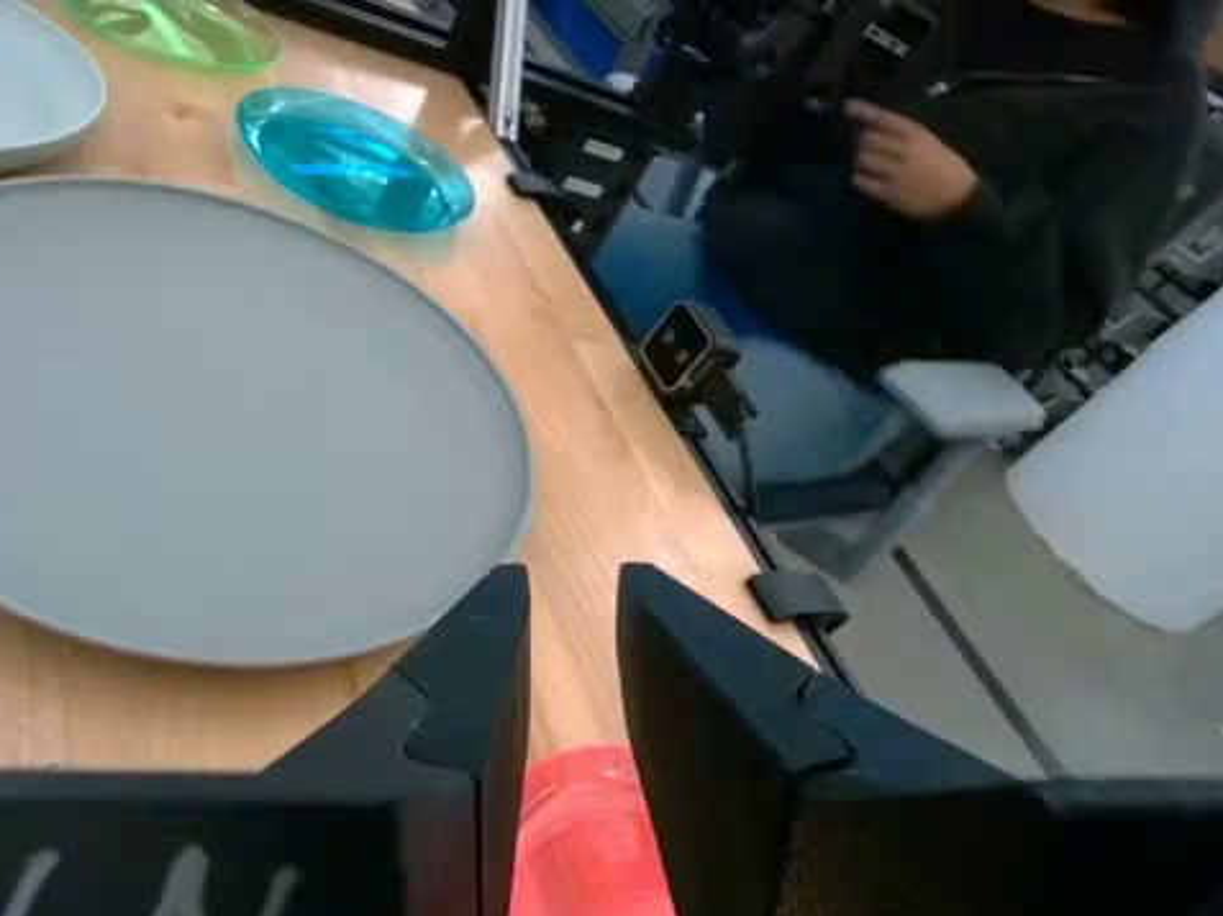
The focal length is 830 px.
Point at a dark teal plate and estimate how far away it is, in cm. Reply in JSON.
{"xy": [349, 157], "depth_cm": 53.2}
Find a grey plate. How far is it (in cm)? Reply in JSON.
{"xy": [157, 411], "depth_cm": 31.5}
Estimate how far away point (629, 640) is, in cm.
9.9
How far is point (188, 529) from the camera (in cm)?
28.4
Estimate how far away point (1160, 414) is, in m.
2.00
